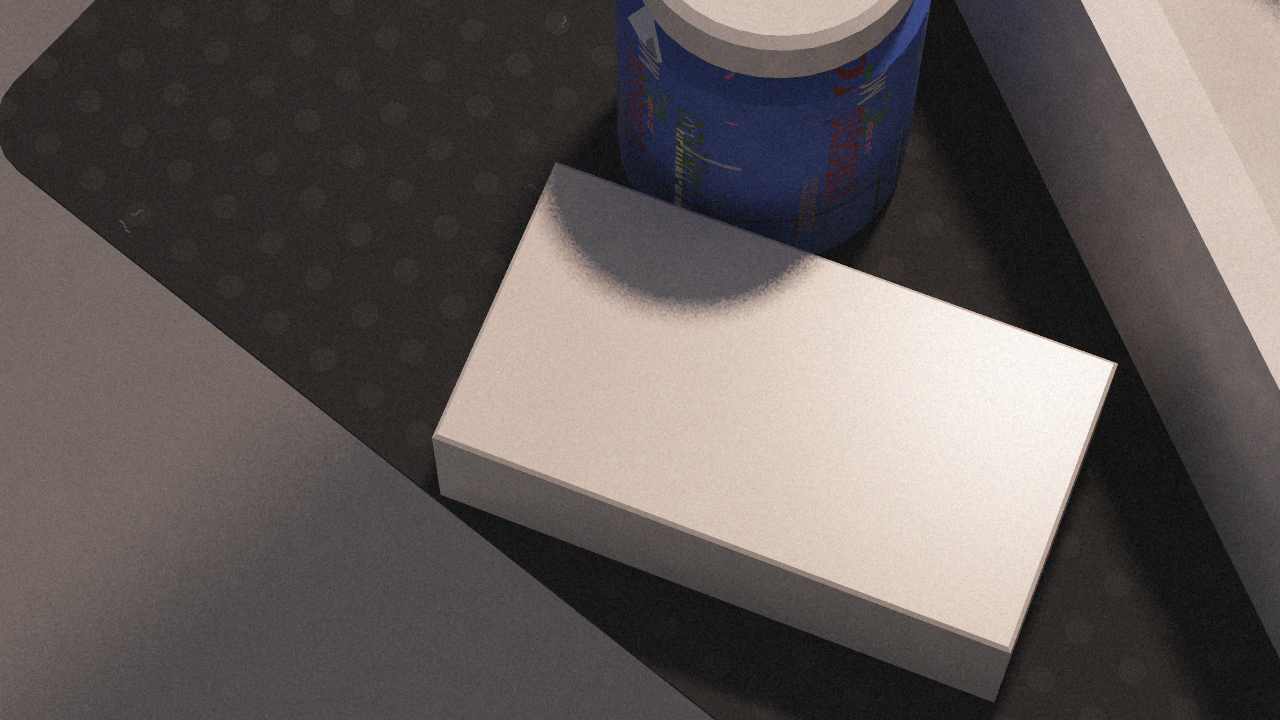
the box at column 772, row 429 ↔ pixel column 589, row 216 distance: 5.8 cm
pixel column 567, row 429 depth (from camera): 66.8 cm
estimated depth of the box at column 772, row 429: 66.8 cm
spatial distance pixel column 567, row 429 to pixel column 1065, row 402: 9.7 cm
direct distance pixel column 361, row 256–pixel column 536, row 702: 90.6 cm
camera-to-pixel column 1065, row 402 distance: 67.0 cm
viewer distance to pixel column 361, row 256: 71.8 cm
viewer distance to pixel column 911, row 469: 66.4 cm
